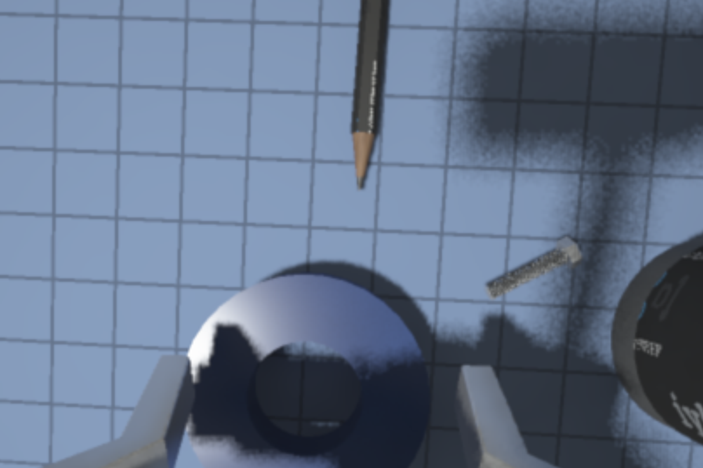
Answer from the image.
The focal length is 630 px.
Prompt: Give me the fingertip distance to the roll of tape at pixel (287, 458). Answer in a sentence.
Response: The gap from the gripper tips to the roll of tape at pixel (287, 458) is around 3.6 centimetres.

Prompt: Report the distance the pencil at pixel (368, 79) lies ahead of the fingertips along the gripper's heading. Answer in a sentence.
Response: Depth-wise, along the approach, the pencil at pixel (368, 79) lies in front of the fingers by 6.8 centimetres.

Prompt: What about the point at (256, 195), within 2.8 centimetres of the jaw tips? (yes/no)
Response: no

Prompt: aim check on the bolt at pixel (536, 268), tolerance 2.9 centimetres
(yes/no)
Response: no

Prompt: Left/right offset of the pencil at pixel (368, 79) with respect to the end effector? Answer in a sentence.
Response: The horizontal offset in the image from the tool tip to the pencil at pixel (368, 79) is 1.0 centimetres to the right.

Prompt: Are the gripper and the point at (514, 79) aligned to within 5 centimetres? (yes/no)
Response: no

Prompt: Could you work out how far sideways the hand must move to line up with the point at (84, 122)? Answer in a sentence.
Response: The horizontal offset in the image from the tool tip to the point at (84, 122) is 7.4 centimetres to the left.

